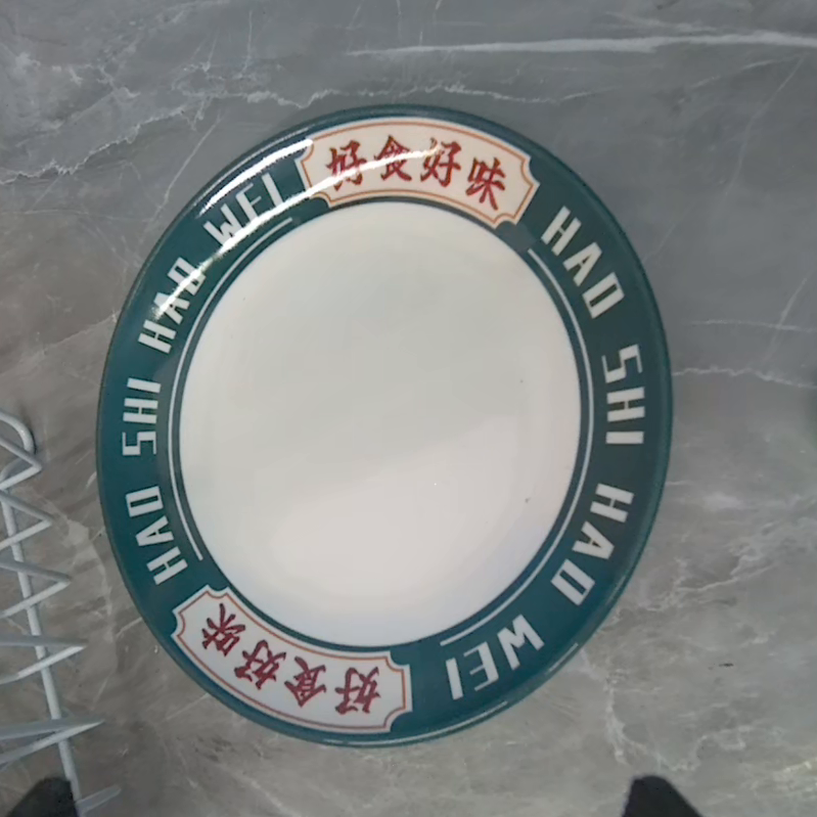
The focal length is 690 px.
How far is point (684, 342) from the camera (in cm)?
23.0
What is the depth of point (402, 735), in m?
0.204
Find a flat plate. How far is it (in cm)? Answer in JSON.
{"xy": [380, 420], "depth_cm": 24.6}
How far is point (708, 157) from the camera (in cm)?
23.7
